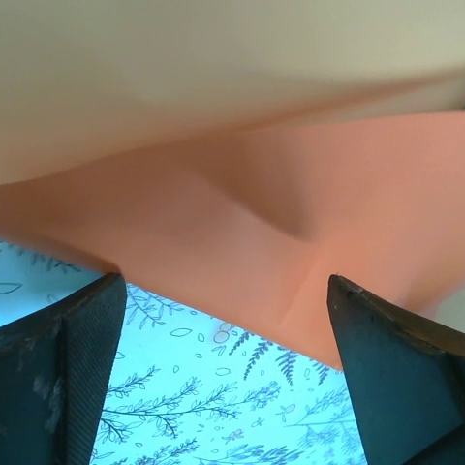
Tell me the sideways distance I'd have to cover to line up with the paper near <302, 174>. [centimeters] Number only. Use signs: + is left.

-3.4

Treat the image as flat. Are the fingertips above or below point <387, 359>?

above

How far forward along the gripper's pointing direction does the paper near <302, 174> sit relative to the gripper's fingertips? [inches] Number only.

1.8

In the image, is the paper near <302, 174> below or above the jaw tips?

above

